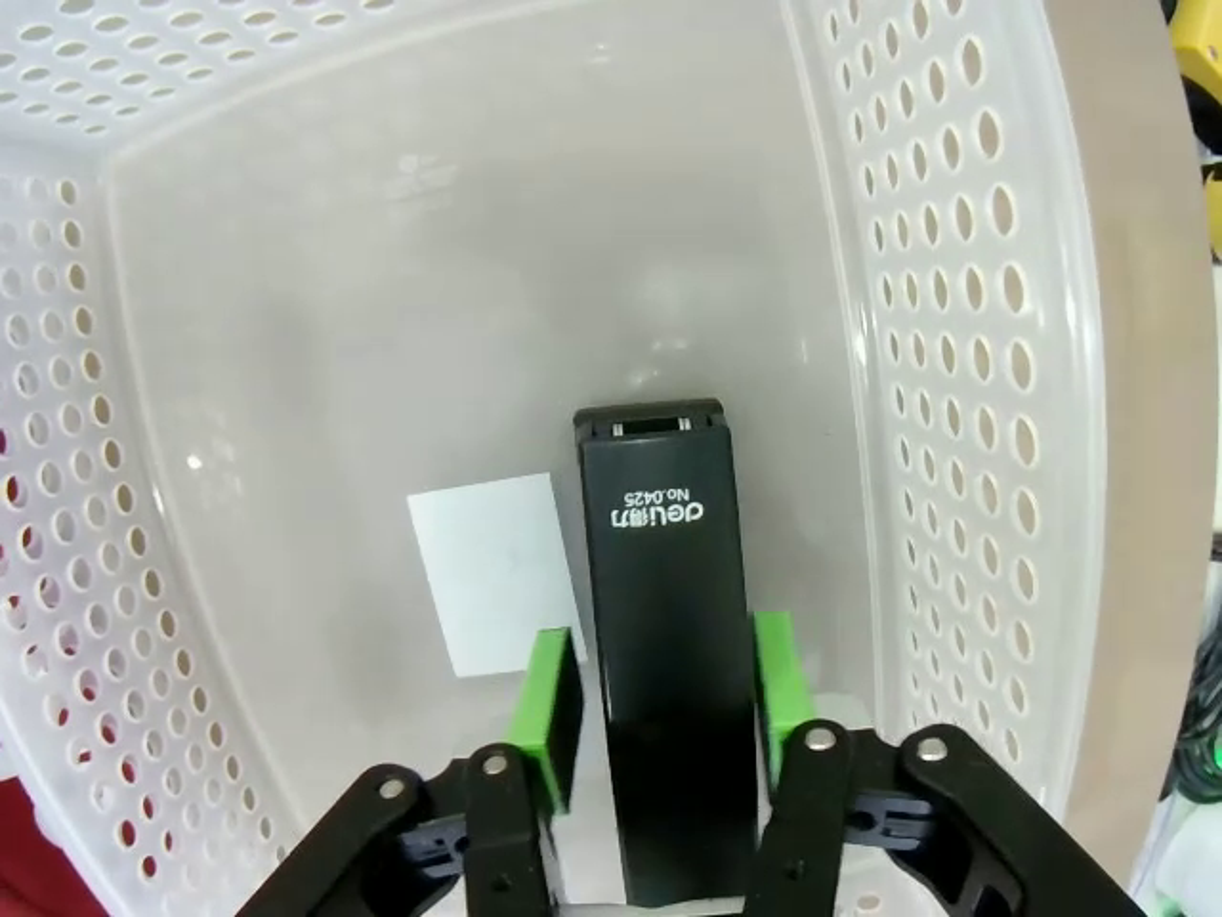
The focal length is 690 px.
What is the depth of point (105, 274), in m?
0.14
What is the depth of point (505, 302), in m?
0.15
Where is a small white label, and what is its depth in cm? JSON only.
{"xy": [646, 507], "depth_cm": 12.0}
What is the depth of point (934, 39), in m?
0.09
